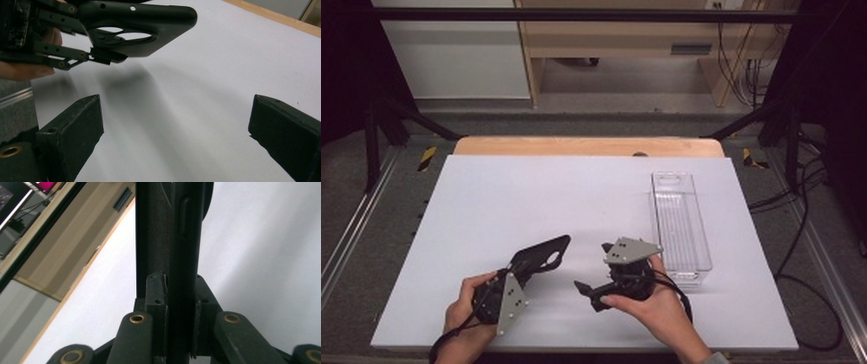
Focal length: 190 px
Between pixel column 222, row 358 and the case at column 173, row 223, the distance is 51 mm.
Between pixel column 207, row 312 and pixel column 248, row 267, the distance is 113 mm.
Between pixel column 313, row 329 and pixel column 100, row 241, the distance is 1515 mm.
